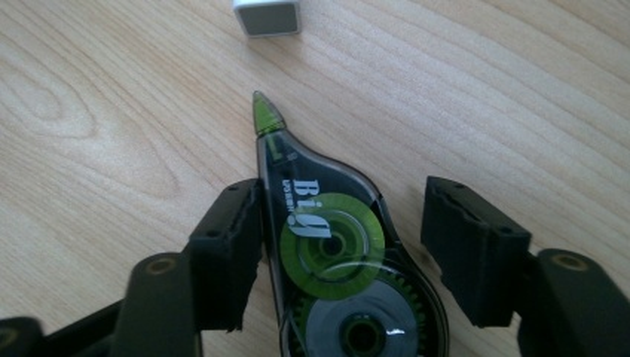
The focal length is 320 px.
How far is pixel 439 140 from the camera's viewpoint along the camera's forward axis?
11.0cm

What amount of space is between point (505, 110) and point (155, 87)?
12.2cm

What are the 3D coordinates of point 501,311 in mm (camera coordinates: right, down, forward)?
(39, 28, 68)

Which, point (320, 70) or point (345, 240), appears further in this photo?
point (320, 70)

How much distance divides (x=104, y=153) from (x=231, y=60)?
5.5 cm

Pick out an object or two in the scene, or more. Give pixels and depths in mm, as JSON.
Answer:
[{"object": "correction-tape dispenser", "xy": [335, 253], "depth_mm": 83}, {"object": "small white eraser", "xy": [269, 17], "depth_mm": 100}]

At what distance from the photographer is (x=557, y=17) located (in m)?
0.11

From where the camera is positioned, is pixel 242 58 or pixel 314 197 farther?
pixel 242 58

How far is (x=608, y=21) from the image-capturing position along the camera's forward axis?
11.2 cm

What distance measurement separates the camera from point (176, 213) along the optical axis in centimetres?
10.9

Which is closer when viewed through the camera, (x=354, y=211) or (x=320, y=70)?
(x=354, y=211)

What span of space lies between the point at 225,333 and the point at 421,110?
0.10 meters

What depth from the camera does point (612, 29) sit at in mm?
112

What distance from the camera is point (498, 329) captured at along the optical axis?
104 millimetres

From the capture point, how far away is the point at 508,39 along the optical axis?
112mm

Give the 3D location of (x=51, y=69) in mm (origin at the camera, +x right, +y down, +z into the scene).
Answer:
(-94, -39, 114)

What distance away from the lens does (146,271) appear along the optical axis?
0.198ft

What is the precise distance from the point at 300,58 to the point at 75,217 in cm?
9.5
